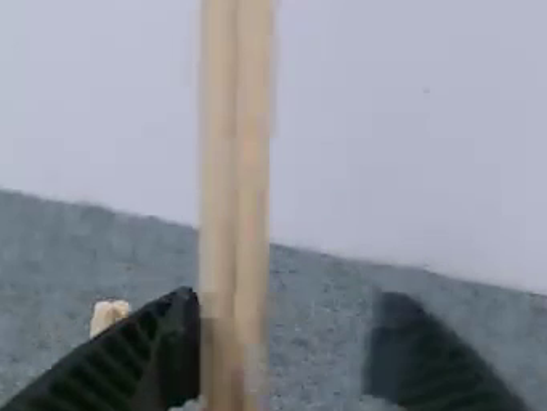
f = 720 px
Is the spot at [425, 95] out past 100 cm from the camera? True or false?
false
please estimate depth for the spot at [520, 105]
Roughly is fine.
The spot at [520, 105] is at a depth of 45 cm.
is the spot at [268, 166] further away than 36 cm from cam
True or false?
true
Which is farther away in this picture, the spot at [34, 336] or the spot at [292, 119]?
Comparing the spot at [292, 119] and the spot at [34, 336], the more distant object is the spot at [292, 119].
Could you check if the spot at [295, 122] is closer to the camera than 60 cm? True or false?
true
How far does the spot at [72, 145] lie from the point of view of this shot? Roughly is fine.
The depth of the spot at [72, 145] is 50 cm.
How far is the spot at [34, 336] to the spot at [292, 119]? Roughly is fine.
The distance from the spot at [34, 336] to the spot at [292, 119] is 21 cm.
